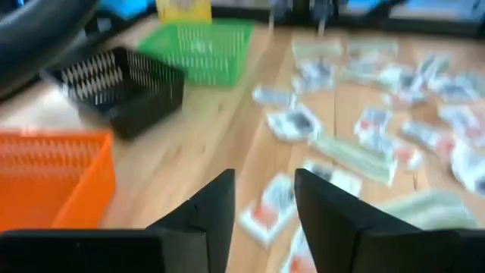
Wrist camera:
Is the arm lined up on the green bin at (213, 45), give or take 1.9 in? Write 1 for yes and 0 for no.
0
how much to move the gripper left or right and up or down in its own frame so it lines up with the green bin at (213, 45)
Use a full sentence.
Aligning the claw with the green bin at (213, 45) in the tool frame takes 6.6 cm left and 6.3 cm up.
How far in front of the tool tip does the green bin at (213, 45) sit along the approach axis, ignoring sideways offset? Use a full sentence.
The forward distance from the fingertips along the gripper's pointing direction to the green bin at (213, 45) is 36.7 cm.
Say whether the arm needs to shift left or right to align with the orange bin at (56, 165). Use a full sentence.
To line up with the orange bin at (56, 165), the gripper must shift left.
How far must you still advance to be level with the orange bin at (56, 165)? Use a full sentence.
For the fingertips to be even with the orange bin at (56, 165), the arm must advance 11.3 cm.
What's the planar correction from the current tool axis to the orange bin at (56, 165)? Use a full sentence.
To center the orange bin at (56, 165) on the tool axis, the gripper moves 19.1 cm left and 4.8 cm down.
